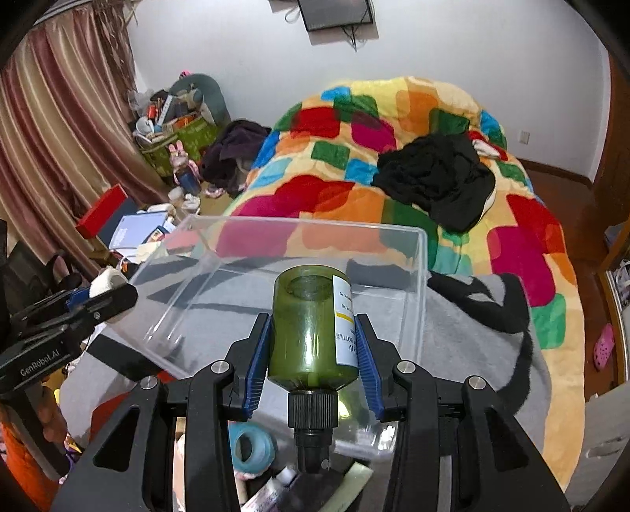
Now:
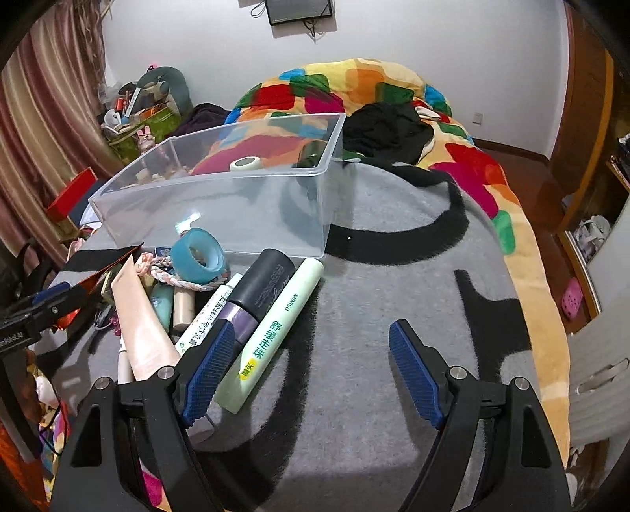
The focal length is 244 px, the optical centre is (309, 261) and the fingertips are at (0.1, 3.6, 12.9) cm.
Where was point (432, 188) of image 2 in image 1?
[505, 335]
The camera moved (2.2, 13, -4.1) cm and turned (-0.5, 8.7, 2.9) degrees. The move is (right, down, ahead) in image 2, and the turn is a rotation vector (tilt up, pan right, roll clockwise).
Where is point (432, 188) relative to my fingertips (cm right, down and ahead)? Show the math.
In image 1: (505, 335)
Lens distortion: too large to triangulate
Depth ≈ 21.9 cm
Right of the camera ≈ 12.6 cm
Down from the camera ≈ -7.5 cm
Offset = (right, down, depth) − fingertips = (12.6, -7.5, 21.9) − (0.1, 3.6, 12.9) = (12.5, -11.1, 9.0) cm
Between the fingers? no
